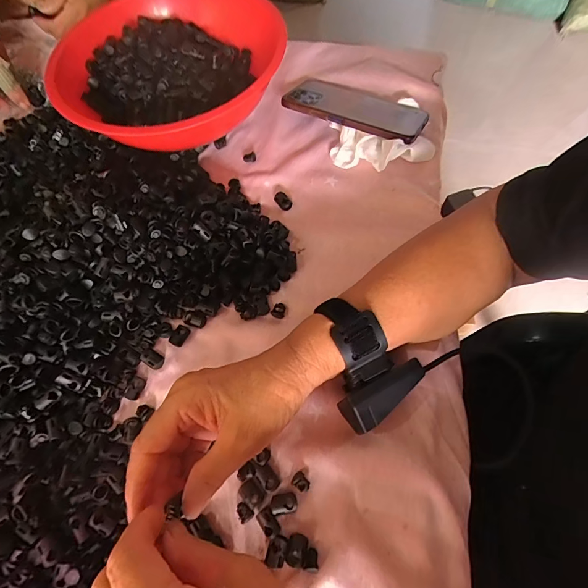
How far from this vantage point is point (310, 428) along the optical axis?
0.983 ft

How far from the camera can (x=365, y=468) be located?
0.926ft

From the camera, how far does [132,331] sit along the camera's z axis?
1.088ft

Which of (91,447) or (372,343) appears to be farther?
(91,447)

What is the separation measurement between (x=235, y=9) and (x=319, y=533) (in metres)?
0.540

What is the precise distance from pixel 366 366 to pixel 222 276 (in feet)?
0.509

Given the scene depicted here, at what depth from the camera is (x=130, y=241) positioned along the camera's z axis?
319mm

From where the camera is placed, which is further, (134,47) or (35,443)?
(134,47)

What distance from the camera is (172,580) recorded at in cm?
15.9

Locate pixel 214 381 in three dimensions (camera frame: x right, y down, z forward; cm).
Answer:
(-5.3, 5.7, 23.4)

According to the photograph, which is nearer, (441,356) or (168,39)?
(441,356)

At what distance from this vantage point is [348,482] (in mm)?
281

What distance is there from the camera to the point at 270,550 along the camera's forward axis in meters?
0.262

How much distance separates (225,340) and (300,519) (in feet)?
0.517

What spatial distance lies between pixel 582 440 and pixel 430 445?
11.5cm

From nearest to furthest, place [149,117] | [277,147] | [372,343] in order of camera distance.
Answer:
[372,343] → [149,117] → [277,147]

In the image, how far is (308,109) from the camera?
41.5 centimetres

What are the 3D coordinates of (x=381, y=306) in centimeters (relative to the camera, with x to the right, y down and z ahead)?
(6.7, 1.0, 27.4)

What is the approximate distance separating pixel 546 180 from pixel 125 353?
374 mm

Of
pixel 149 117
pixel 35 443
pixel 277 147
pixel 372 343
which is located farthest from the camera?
pixel 277 147

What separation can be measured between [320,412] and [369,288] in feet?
0.374

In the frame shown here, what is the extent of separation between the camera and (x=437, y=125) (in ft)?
1.402

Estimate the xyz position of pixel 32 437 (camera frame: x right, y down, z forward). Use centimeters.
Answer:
(-21.2, 11.6, 28.9)
